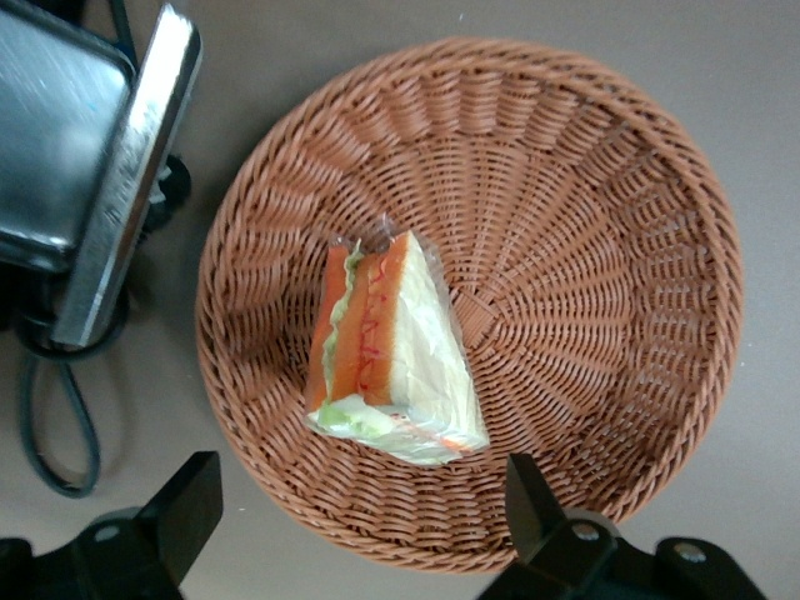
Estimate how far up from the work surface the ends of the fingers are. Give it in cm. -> The tips are 15.3 cm up.
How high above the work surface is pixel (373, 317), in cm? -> It's 9.2 cm up.
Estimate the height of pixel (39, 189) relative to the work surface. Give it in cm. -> It's 5.2 cm up.
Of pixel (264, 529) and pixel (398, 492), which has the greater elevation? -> Pixel (398, 492) is higher.
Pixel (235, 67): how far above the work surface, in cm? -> Its height is 0.0 cm.
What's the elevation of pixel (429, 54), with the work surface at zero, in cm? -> Its height is 5.4 cm.
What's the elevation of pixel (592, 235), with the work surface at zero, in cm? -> Its height is 1.8 cm.
